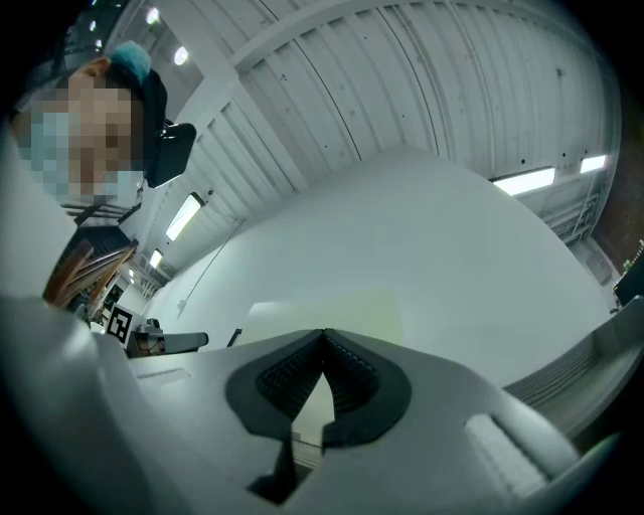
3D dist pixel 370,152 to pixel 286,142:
0.742 m
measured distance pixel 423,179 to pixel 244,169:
1.640 m
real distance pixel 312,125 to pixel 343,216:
1.064 m
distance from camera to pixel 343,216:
0.643 m
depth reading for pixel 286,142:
1.082 m
